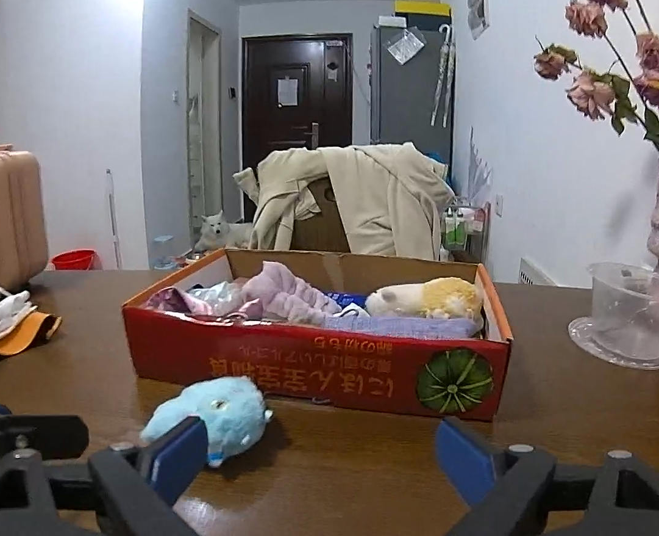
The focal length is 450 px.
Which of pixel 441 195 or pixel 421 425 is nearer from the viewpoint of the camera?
pixel 421 425

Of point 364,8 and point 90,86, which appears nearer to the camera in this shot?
point 90,86

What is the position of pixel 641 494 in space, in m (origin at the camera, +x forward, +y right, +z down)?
(0.066, 0.063, 0.043)

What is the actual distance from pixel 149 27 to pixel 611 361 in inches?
121.31

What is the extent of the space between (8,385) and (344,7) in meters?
4.801

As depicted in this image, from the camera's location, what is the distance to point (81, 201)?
276.4 centimetres

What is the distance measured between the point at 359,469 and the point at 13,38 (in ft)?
12.264

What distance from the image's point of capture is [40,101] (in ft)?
8.471

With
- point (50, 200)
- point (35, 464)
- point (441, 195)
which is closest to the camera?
point (35, 464)

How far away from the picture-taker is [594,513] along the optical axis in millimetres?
59

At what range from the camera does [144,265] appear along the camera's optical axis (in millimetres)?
2859

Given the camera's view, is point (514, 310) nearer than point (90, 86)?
Yes

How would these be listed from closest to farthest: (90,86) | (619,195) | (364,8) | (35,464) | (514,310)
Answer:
1. (35,464)
2. (514,310)
3. (619,195)
4. (90,86)
5. (364,8)

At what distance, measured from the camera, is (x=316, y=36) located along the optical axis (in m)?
4.351

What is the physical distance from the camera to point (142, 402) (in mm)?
352

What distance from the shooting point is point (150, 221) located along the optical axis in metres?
2.880

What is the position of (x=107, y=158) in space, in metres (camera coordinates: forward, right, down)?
(2.675, -1.445, -0.751)

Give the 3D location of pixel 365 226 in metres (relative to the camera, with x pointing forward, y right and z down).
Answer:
(1.172, 0.093, -0.107)

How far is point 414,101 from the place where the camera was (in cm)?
289.4

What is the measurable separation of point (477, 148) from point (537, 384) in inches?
81.13

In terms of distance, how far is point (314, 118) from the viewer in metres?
4.617

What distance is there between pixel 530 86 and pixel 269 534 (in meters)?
1.605

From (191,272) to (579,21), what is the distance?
2.208 feet
